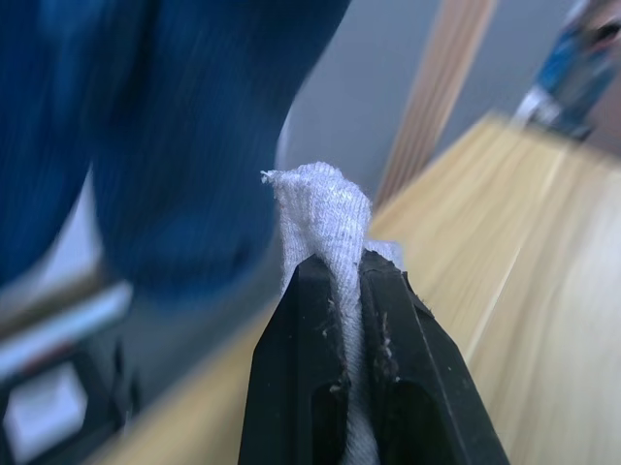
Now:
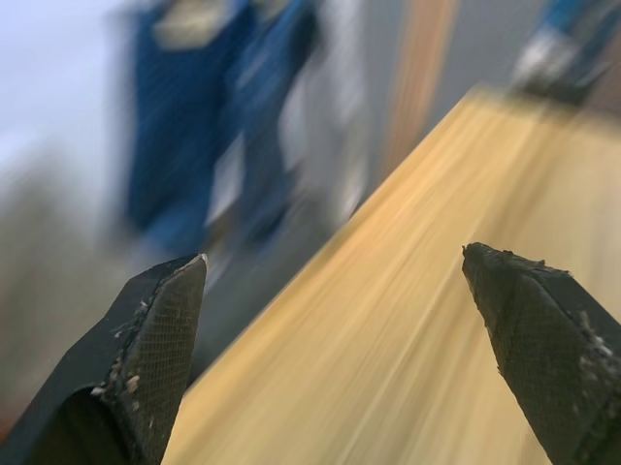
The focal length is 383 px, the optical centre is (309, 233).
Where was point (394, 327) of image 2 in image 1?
hidden
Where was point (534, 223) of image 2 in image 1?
[569, 280]
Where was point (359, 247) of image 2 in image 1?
hidden
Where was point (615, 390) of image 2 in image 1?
on the gripper
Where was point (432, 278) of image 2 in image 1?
hidden
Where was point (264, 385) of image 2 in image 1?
out of view
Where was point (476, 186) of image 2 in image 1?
[496, 223]
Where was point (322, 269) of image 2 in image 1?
hidden
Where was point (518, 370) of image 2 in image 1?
on the gripper
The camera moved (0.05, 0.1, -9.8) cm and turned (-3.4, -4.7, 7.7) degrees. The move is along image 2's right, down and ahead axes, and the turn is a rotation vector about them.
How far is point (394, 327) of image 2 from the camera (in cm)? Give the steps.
In image 1: hidden, so can't triangulate
Depth ≈ 27.7 cm
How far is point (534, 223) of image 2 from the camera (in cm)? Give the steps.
In image 1: (569, 280)
Lens distortion: small
Without the rotation = (569, 280) rotated by (3.4, 4.7, -7.7) degrees = (620, 220)
Disparity in x = 620 − 534 = 86 px
Pixels from centre = 620 − 309 = 311 px
Depth = (focal length × move right − pixels from centre × move ahead) ÷ disparity = (383 × 0.05 − 311 × (-9.8)) ÷ 86 = (19.15 − (-3047.8)) ÷ 86 = 3066.95 ÷ 86 = 35.7 cm
